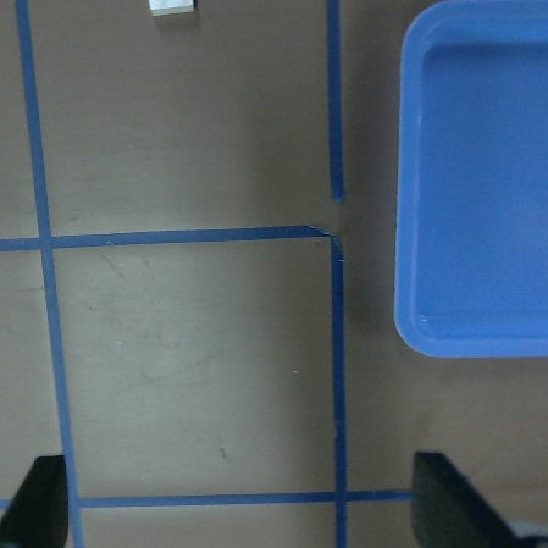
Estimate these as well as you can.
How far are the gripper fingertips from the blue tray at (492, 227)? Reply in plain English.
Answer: The distance separating the blue tray from the fingertips is 38.4 cm.
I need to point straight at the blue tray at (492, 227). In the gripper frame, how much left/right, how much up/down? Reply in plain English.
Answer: Aligning the claw with the blue tray at (492, 227) in the gripper's frame takes 22.4 cm to the right and 4.7 cm up.
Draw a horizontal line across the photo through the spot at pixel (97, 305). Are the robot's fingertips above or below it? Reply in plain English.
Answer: The robot's fingertips appear below the spot at pixel (97, 305) in the photo.
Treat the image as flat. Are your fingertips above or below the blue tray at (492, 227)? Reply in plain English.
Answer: In the image, the fingertips are below the blue tray at (492, 227).
